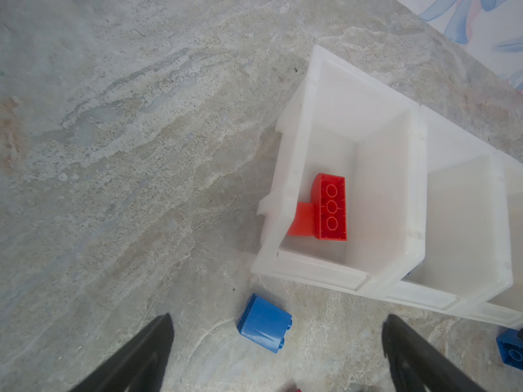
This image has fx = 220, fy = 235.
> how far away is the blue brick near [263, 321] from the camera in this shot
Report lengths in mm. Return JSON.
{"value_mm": 188}
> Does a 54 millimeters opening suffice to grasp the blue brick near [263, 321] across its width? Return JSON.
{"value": true}
